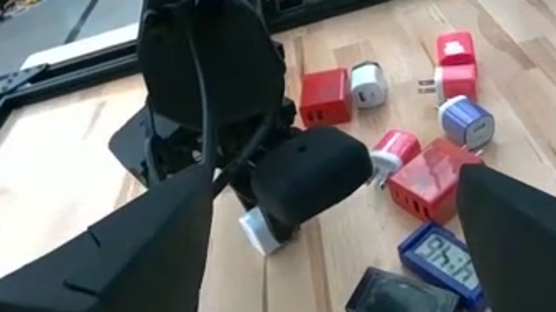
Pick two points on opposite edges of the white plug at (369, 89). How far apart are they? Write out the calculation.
Real size ≈ 4.5 cm
Edges: (369, 61), (369, 107)
Size in pixels = 107 − 61 = 46 px
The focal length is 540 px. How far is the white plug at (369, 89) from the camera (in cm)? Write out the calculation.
Distance = focal length × real size / size in pixels = 540 × 4.5 / 46 = 52.8 cm
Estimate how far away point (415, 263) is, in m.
0.34
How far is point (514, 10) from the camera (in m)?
0.58
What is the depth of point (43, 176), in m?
0.57
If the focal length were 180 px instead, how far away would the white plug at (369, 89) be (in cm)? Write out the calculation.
Distance = focal length × real size / size in pixels = 180 × 4.5 / 46 = 17.6 cm
